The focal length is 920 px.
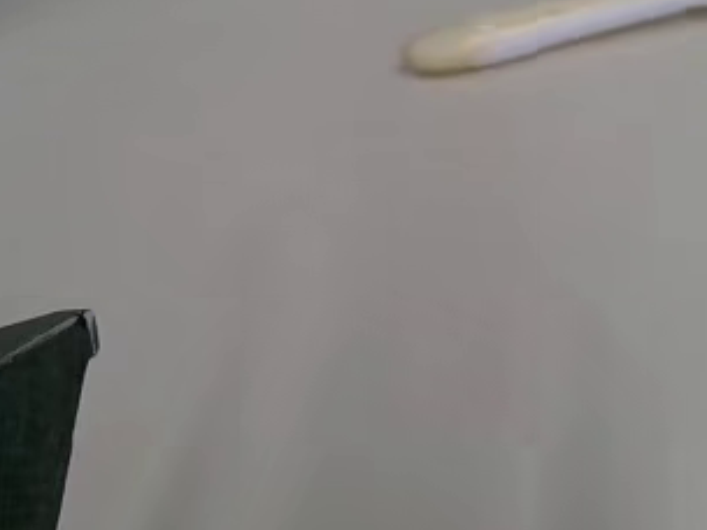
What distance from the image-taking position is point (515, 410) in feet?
0.65

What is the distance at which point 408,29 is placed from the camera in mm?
294

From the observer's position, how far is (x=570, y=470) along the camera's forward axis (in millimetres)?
186

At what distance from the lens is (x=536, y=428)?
19.4 cm

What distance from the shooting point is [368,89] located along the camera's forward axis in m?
0.28
